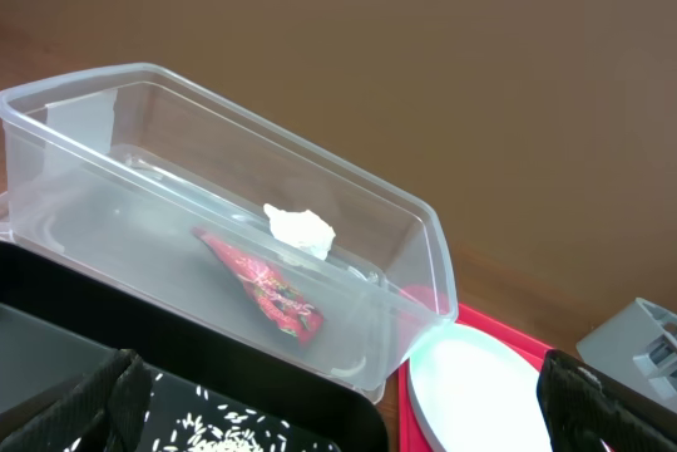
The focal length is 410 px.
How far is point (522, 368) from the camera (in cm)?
41.0
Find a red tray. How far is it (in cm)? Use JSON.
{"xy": [470, 315], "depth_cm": 46.7}
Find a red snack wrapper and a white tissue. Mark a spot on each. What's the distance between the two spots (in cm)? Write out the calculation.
Red snack wrapper: at (295, 314), depth ≈ 28.2 cm
White tissue: at (300, 230), depth ≈ 37.7 cm
Difference across the image ≈ 5.8 cm
Depth difference = 37.7 - 28.2 = 9.5 cm
Total distance = sqrt(difference across the image^2 + depth difference^2) = sqrt(5.8^2 + 9.5^2) = 11.1 cm
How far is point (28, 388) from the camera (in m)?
0.21
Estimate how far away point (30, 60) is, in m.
0.49
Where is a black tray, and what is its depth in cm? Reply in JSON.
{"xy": [63, 318], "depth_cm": 24.5}
